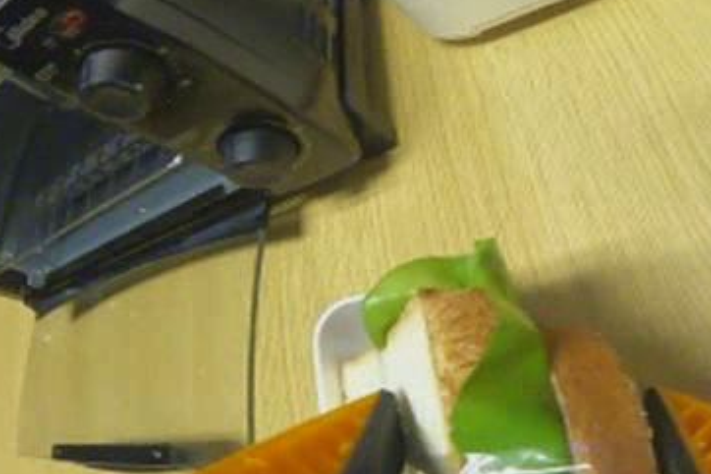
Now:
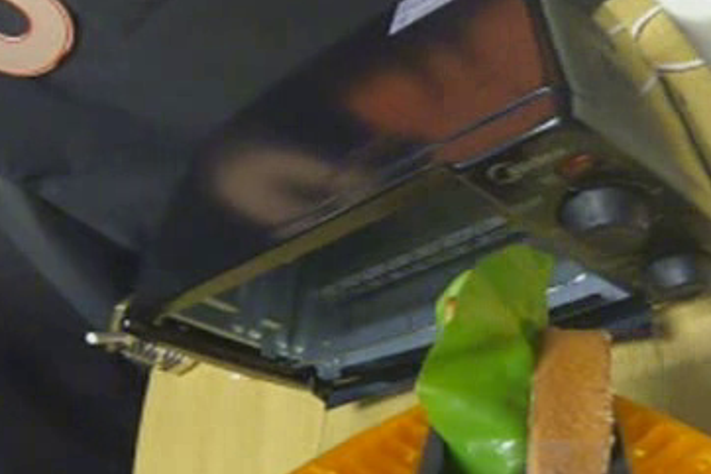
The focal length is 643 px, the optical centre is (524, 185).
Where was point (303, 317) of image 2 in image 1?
[14, 223]
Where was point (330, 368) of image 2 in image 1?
[39, 275]
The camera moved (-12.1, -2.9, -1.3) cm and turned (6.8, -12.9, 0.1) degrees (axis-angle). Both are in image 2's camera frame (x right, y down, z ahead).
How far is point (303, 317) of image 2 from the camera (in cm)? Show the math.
Same point in image 1: (14, 223)
Lens distortion: too large to triangulate
Depth ~ 48.4 cm
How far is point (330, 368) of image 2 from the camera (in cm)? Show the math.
Same point in image 1: (39, 275)
Lens distortion: too large to triangulate
Depth ~ 45.1 cm
